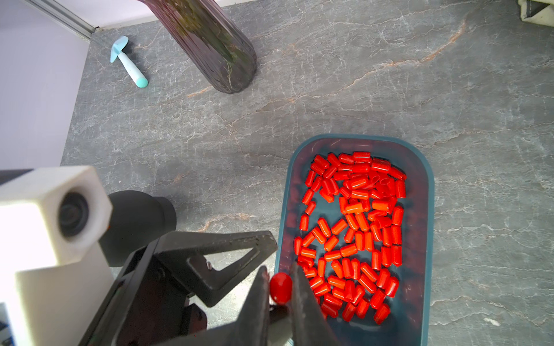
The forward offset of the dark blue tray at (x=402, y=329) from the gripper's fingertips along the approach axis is 67 mm.
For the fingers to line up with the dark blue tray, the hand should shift 148 mm to the right.
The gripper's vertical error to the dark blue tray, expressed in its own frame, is 179 mm down.
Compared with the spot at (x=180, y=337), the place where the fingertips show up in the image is higher.
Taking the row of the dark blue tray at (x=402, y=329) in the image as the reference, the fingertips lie above it.
